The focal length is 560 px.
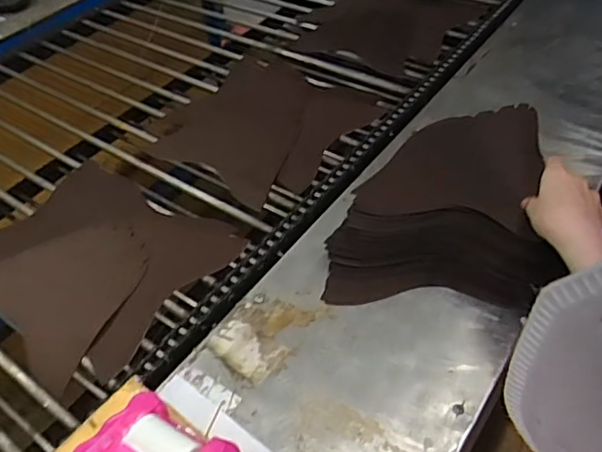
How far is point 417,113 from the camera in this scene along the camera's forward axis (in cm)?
94.7

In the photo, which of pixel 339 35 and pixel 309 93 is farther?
pixel 339 35

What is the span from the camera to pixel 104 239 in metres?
0.777

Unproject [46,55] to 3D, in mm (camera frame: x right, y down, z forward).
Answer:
(-530, -354, 1172)

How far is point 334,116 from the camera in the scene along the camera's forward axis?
96.4 centimetres

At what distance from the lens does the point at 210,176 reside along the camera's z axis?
0.899 meters

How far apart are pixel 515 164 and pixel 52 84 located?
2.864 ft

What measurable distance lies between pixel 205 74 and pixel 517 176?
2.166 feet

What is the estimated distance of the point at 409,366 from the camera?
24.23 inches

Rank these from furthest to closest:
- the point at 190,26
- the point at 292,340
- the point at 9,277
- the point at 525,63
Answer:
the point at 190,26
the point at 525,63
the point at 9,277
the point at 292,340

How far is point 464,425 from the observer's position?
0.560 m

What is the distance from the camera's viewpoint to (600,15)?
1.081m

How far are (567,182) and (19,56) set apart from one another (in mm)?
1084

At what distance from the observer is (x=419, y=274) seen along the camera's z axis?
67.3cm

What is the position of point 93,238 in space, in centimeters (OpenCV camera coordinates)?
(-28.7, 1.8, 77.9)

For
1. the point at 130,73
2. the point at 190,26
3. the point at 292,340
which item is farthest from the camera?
the point at 190,26

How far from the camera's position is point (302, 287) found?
2.269 ft

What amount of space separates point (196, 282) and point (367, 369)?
9.87 inches

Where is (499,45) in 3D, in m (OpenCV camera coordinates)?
(0.374, -0.341, 1.063)

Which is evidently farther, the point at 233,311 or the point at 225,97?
the point at 225,97

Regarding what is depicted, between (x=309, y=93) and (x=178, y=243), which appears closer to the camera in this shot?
(x=178, y=243)

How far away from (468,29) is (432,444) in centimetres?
86.5

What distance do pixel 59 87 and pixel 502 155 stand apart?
0.835 m
